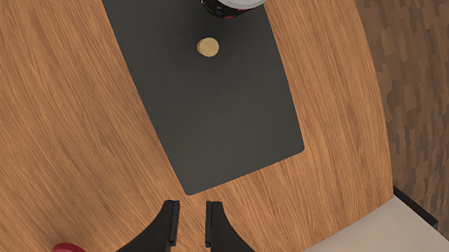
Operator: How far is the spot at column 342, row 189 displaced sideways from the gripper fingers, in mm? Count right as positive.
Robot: +247
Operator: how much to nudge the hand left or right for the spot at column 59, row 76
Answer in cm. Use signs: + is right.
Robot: -22.1
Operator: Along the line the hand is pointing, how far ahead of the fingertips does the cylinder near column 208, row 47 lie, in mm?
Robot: 224
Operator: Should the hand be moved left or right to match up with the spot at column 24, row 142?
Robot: left
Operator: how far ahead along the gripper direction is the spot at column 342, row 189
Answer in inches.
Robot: 9.0
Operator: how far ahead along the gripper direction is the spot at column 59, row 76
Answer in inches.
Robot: 9.7
